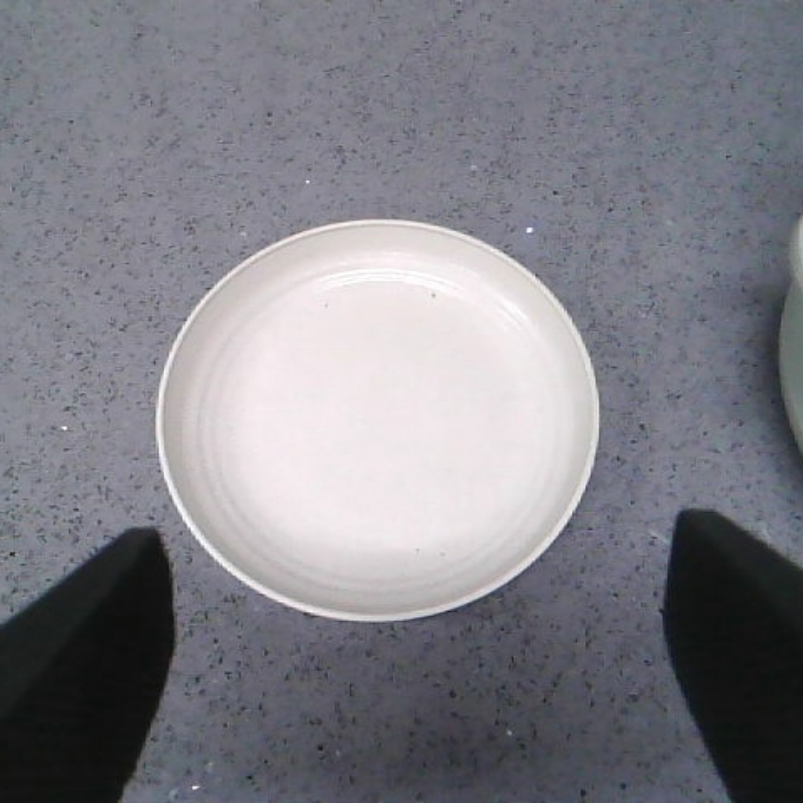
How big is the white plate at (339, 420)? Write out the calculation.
Real size ≈ 19.0 cm
Edge pixels: (158, 420), (598, 420)
Size in pixels = 598 - 158 = 440 px
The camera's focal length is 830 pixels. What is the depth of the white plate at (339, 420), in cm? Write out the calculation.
Distance = focal length * real size / size in pixels = 830 * 19.0 / 440 = 35.8 cm
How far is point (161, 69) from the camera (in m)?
0.499
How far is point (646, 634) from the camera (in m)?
0.338
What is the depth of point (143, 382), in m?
0.399
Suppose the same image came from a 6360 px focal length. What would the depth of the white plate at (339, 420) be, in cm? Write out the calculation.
Distance = focal length * real size / size in pixels = 6360 * 19.0 / 440 = 274.6 cm
